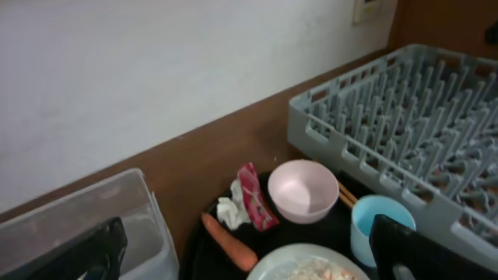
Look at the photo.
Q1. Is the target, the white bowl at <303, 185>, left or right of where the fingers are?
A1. Pretty sure it's right.

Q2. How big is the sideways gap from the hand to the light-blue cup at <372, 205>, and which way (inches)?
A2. Around 7.0 in right.

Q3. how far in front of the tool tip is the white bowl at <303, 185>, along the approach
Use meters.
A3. That'd be 0.332 m.

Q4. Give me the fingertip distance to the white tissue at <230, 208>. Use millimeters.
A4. Around 364 mm, I'd say.

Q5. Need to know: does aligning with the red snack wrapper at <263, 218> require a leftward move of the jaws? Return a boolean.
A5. false

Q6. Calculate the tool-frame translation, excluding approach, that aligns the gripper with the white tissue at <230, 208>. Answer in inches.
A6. Move 1.3 in left and 9.2 in down.

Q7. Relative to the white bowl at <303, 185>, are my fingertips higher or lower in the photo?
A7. The fingertips are lower in the photo.

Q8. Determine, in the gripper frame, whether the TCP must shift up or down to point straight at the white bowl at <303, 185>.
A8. Move down.

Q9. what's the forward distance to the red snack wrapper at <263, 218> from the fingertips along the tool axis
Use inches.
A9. 10.1 in from the fingertips.

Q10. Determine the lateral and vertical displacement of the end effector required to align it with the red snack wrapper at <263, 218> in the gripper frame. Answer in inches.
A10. Move 0.9 in right and 9.3 in down.

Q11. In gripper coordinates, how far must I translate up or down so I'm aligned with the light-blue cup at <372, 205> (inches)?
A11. Go 6.8 in down.

